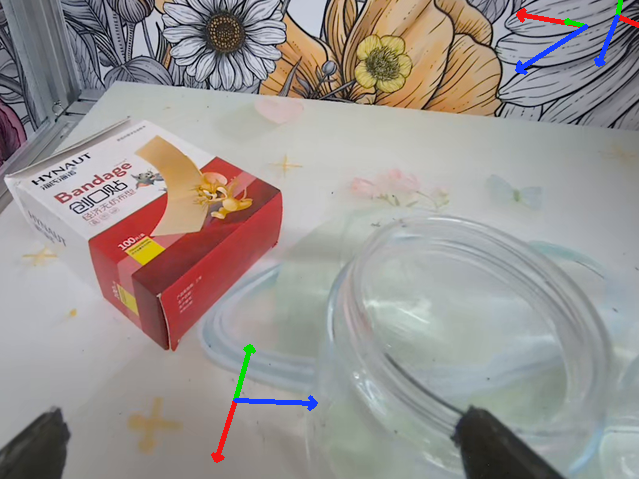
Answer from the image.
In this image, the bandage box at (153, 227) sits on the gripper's left.
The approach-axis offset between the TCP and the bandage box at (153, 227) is 13.0 cm.
